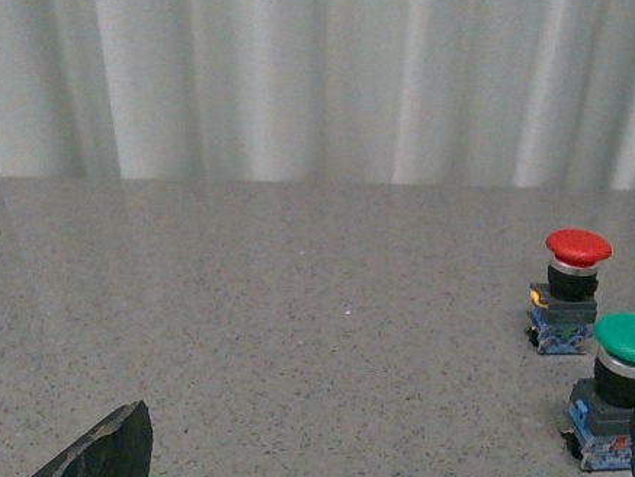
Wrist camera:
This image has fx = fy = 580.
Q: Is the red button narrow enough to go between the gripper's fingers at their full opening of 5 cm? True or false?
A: true
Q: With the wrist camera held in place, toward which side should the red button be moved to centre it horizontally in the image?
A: left
